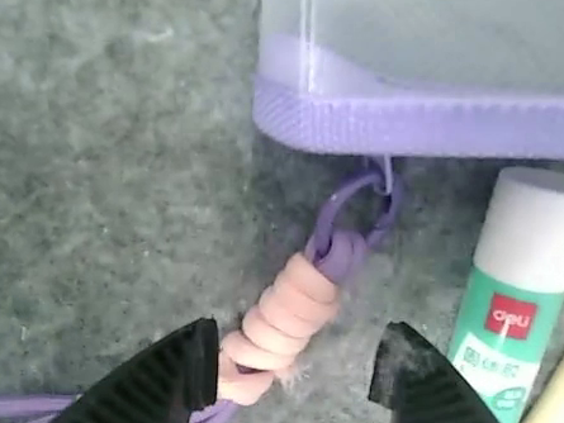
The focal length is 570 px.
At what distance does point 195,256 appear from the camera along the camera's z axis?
5.33 inches

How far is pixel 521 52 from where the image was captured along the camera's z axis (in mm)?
122

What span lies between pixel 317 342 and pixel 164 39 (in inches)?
3.14

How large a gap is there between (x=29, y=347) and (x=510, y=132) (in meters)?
0.12

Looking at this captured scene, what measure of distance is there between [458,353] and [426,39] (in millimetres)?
70

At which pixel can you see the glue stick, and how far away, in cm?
(519, 289), 12.0 cm

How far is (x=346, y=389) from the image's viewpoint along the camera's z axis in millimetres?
148

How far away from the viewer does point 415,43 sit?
12.1 centimetres

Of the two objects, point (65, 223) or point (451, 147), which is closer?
point (451, 147)

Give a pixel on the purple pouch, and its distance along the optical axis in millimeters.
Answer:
(455,31), 121 millimeters

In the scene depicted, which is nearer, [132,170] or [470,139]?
[470,139]

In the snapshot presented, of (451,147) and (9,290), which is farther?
(9,290)

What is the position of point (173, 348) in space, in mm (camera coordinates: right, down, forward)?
(-22, 28, 115)

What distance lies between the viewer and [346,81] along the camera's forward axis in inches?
4.86

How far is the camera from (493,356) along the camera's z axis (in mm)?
125

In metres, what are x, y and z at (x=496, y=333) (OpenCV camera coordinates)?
(0.046, 0.026, 0.124)

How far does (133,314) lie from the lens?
0.14m

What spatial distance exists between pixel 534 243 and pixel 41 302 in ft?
0.37

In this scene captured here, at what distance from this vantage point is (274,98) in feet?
0.36
